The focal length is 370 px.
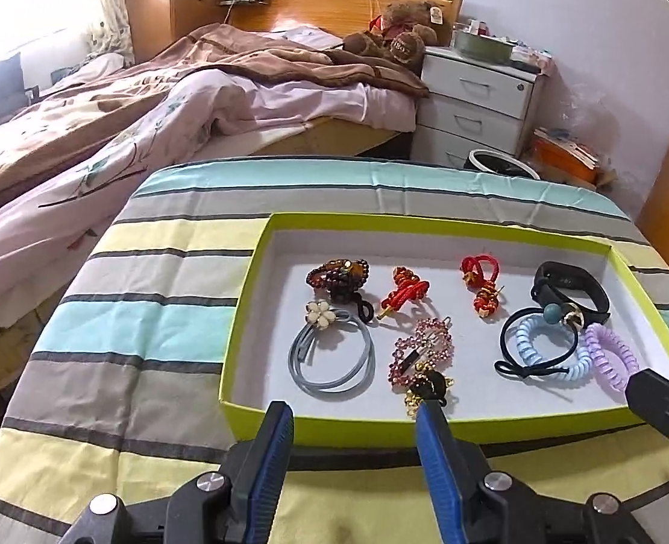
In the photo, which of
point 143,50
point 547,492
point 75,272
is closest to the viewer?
point 547,492

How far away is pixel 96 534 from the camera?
51mm

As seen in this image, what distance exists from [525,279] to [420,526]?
0.640 ft

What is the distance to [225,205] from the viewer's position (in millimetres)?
320

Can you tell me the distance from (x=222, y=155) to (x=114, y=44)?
7.218 ft

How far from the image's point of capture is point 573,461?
0.480ft

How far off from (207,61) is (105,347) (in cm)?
177.3

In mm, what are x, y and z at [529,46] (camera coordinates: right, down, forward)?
(796, -993, 1207)

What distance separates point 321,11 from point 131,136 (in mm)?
1581

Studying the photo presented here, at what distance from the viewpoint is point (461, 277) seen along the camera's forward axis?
25.0 cm

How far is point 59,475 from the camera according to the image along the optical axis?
4.90 inches

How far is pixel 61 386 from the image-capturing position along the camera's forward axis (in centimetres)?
16.4

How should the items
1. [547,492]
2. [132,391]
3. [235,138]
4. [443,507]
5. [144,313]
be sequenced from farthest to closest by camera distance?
[235,138] > [144,313] > [132,391] > [547,492] > [443,507]

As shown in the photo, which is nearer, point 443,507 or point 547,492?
point 443,507

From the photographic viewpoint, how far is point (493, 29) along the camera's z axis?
126.6 centimetres

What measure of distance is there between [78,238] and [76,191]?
0.086m

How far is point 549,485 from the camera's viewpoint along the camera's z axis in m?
0.138

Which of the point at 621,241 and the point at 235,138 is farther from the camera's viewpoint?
the point at 235,138

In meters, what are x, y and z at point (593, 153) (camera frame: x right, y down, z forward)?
(1.096, -0.551, 1.254)

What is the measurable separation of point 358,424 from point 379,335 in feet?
0.256

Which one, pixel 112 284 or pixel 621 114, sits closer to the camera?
pixel 112 284

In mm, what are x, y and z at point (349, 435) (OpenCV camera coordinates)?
(6, 67, 143)

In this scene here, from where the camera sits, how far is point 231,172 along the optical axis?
14.36 inches
